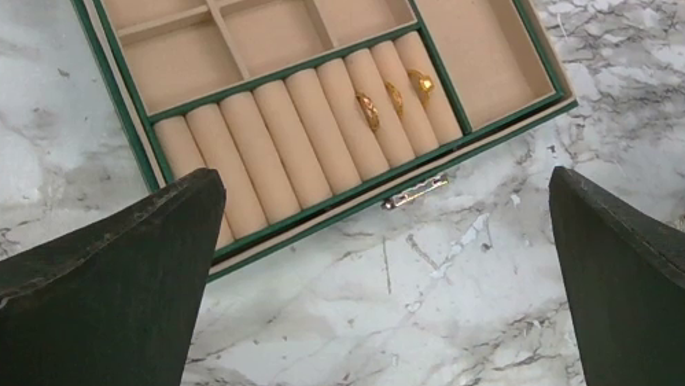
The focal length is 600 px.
- the box at (324,51) offset left or right: 38 mm left
- distance from camera to the box at (324,51): 311 mm
